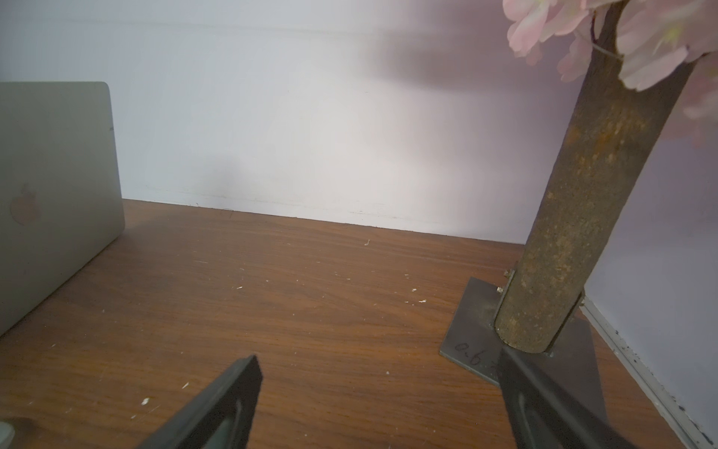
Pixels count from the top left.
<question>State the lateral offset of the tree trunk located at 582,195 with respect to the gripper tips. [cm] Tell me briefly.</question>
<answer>Should be 16.7 centimeters to the right.</answer>
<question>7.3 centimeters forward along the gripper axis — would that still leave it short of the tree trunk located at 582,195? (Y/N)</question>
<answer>Y.</answer>
